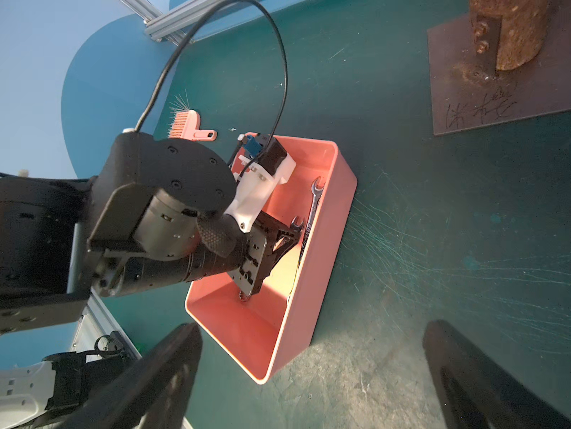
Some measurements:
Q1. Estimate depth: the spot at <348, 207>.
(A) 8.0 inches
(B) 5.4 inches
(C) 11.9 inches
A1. (C)

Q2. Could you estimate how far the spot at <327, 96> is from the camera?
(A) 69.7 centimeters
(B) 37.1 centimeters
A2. (B)

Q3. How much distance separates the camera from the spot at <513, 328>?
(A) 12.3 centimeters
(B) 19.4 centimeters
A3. (B)

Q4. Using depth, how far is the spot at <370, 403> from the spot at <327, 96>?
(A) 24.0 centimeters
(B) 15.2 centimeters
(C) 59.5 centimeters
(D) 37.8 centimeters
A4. (D)

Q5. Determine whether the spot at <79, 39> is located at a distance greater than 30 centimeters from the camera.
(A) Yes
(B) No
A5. (A)

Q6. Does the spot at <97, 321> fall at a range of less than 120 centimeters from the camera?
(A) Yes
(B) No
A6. (A)

